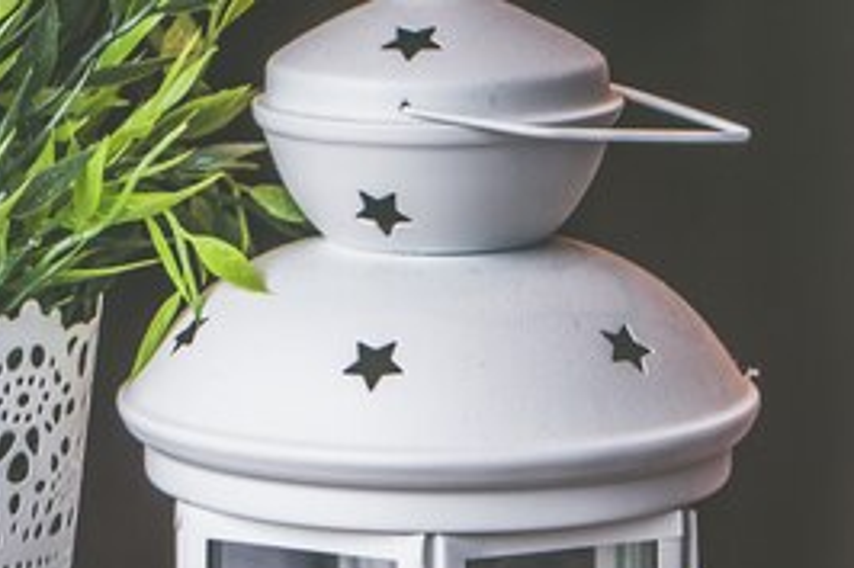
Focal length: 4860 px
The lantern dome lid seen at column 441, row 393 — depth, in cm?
Approximately 88.3 centimeters.

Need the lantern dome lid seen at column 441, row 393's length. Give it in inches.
My estimate is 4.6 inches.

